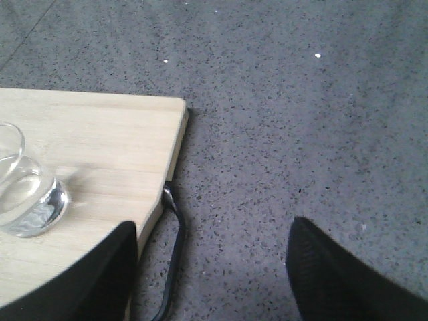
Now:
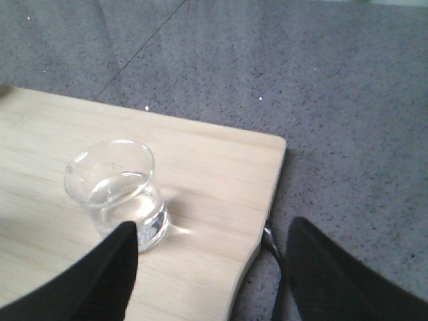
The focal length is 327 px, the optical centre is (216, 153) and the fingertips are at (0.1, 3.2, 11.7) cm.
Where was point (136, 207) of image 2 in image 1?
[27, 188]
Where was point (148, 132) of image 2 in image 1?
[44, 111]
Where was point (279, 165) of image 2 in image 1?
[178, 126]
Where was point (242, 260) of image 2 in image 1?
[140, 222]
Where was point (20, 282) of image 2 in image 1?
out of view
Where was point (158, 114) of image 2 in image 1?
[55, 91]
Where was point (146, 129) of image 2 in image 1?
[42, 108]
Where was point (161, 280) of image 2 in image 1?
[61, 255]
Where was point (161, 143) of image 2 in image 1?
[58, 121]
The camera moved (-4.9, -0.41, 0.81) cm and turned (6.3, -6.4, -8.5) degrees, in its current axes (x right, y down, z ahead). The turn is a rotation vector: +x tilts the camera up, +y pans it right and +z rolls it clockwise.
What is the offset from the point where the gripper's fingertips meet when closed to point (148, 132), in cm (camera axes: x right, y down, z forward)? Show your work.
In image 1: (44, 111)
Lens distortion: small
With the camera's turn undone = (44, 111) rotated by (-6.3, 6.4, 8.5) degrees = (95, 127)
Shift in x = 95 − 148 = -53 px
Pixels from centre = 95 − 216 = -121 px
Depth = (focal length × move right − pixels from centre × move ahead) ÷ shift = (327 × (-4.9) − (-121) × 0.81) ÷ (-53) = (-1602.3 − (-98.01)) ÷ (-53) = -1504.29 ÷ (-53) = 28.4 cm
Right of the camera = (x − centre x) × depth ÷ focal length = (148 − 216) × 28.4 ÷ 327 = -5.9 cm
Down from the camera = (y − centre y) × depth ÷ focal length = (132 − 153) × 28.4 ÷ 327 = -1.8 cm
Offset = (right, down, depth) − fingertips = (-5.9, -1.8, 28.4) − (0.1, 3.2, 11.7) = (-6.0, -5.0, 16.7) cm
Between the fingers? no
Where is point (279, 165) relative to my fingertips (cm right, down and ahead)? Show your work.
In image 1: (178, 126)
Lens distortion: small
With the camera's turn undone = (178, 126) rotated by (-6.3, 6.4, 8.5) degrees = (216, 159)
Shift in x = 216 − 279 = -63 px
Pixels from centre = 216 − 216 = 0 px
Depth = (focal length × move right − pixels from centre × move ahead) ÷ shift = (327 × (-4.9) − 0 × 0.81) ÷ (-63) = (-1602.3 − 0) ÷ (-63) = -1602.3 ÷ (-63) = 25.4 cm
Right of the camera = (x − centre x) × depth ÷ focal length = (279 − 216) × 25.4 ÷ 327 = 4.9 cm
Down from the camera = (y − centre y) × depth ÷ focal length = (165 − 153) × 25.4 ÷ 327 = 0.9 cm
Offset = (right, down, depth) − fingertips = (4.9, 0.9, 25.4) − (0.1, 3.2, 11.7) = (4.8, -2.3, 13.7) cm
Between the fingers? no
